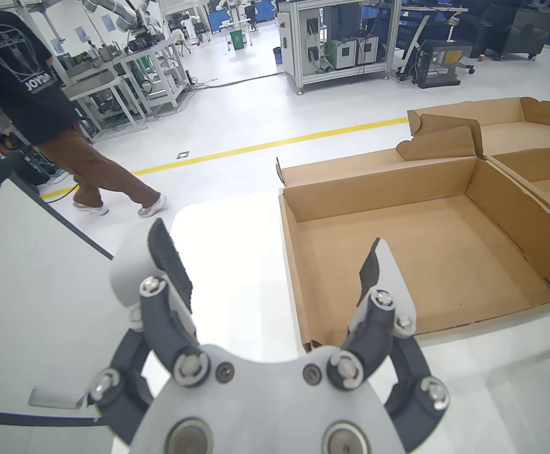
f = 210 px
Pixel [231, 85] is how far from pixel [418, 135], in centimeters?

Approximately 386.4 cm

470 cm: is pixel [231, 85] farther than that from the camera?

No

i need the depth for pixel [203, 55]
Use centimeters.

Approximately 492.8 cm

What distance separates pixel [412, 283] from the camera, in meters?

Approximately 0.255 m

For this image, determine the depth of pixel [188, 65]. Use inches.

Approximately 180.5 in

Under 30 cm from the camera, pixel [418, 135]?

No

